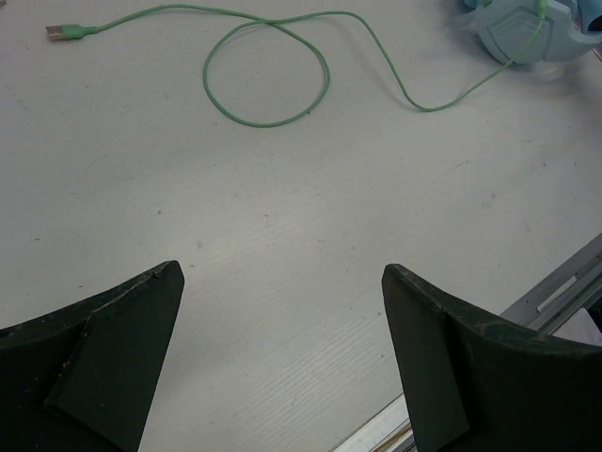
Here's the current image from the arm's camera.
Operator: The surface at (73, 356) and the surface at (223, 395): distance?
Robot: 9.4 inches
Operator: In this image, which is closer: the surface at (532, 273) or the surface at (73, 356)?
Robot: the surface at (73, 356)
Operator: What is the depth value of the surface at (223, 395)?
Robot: 11.5 inches
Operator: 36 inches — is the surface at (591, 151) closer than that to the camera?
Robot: yes
